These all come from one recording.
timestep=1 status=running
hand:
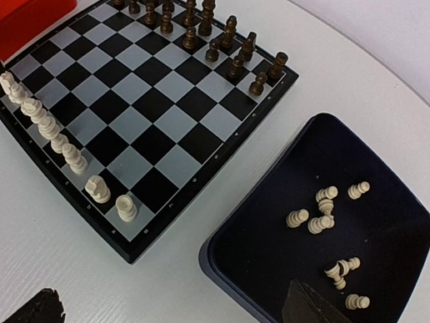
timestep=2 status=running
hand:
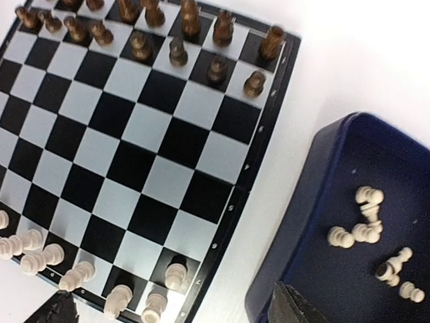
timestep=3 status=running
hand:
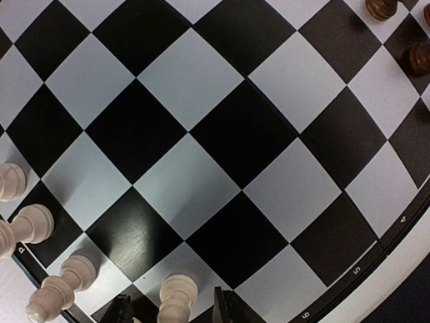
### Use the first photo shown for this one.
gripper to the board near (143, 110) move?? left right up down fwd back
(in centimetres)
2.8 cm left, 0.7 cm up and 21.8 cm forward

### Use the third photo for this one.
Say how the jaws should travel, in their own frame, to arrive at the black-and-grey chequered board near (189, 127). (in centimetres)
0.7 cm right, 5.0 cm up and 4.7 cm forward

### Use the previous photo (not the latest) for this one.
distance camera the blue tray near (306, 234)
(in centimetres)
16.6 cm

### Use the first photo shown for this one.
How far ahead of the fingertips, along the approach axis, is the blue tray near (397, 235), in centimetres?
11.9 cm

